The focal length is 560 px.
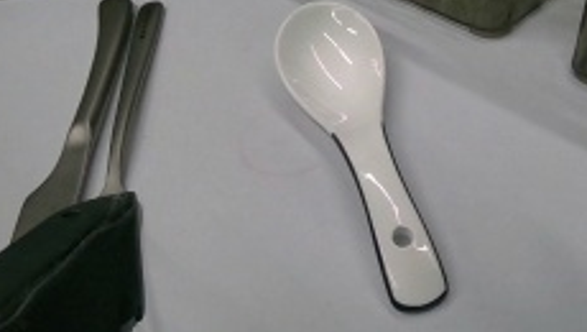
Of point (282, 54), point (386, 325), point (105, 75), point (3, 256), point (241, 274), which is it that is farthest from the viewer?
point (105, 75)

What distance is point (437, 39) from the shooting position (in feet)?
0.782

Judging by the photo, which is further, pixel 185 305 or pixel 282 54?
pixel 282 54

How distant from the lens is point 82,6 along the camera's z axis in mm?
312

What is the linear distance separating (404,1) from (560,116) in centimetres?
10.0

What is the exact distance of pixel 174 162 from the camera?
0.215 m

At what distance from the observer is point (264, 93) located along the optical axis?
0.766 feet

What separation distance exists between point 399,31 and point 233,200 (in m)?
0.111

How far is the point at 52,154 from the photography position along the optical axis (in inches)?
9.10

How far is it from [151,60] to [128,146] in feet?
0.187

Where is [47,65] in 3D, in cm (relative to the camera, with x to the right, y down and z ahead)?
(-11.7, -4.8, 27.7)

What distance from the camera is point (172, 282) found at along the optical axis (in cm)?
17.8

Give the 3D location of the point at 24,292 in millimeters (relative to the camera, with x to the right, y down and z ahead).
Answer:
(-30, 14, 65)

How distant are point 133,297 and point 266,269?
0.090 m

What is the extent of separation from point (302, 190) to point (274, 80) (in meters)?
0.064

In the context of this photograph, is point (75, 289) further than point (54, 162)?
No

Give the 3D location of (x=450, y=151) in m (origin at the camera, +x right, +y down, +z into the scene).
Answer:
(0.056, -0.005, 0.194)

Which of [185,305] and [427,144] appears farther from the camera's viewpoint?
[427,144]

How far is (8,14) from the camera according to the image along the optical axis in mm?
320

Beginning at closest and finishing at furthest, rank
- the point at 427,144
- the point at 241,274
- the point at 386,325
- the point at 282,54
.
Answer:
the point at 386,325, the point at 241,274, the point at 427,144, the point at 282,54

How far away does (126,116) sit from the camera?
0.235 meters

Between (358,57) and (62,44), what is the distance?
0.156 meters

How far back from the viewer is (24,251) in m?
0.073
